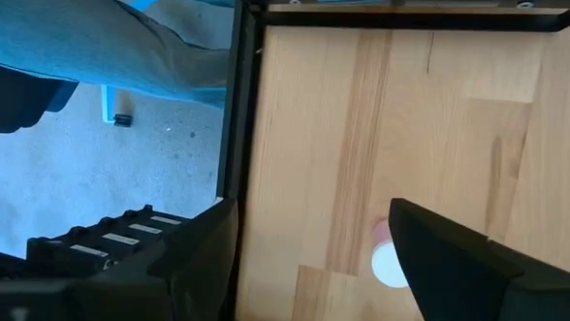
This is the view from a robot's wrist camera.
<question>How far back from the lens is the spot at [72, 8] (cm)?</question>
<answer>49.7 cm</answer>
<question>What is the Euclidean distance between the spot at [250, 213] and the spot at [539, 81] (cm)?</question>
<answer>23.1 cm</answer>
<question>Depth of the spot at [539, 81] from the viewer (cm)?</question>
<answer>20.2 cm</answer>
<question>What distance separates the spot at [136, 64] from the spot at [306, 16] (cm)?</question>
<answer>46.3 cm</answer>
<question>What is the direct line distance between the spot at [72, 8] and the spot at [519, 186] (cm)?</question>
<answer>63.3 cm</answer>
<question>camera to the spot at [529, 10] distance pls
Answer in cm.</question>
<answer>17.7 cm</answer>
